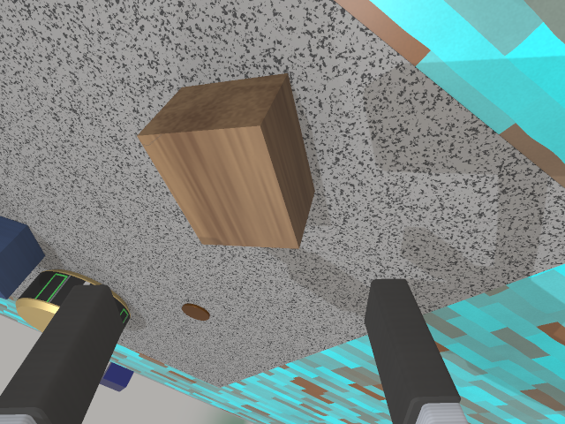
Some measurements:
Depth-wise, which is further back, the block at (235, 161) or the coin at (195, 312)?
Looks like the coin.
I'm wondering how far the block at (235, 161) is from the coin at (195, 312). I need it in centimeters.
Looks like 20.3 cm.
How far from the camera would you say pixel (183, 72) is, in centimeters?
12.9 cm from the camera.
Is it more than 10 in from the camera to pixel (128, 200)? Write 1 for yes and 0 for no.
0
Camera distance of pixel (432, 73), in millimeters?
That's 109 mm.
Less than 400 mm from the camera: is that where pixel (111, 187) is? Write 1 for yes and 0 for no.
1
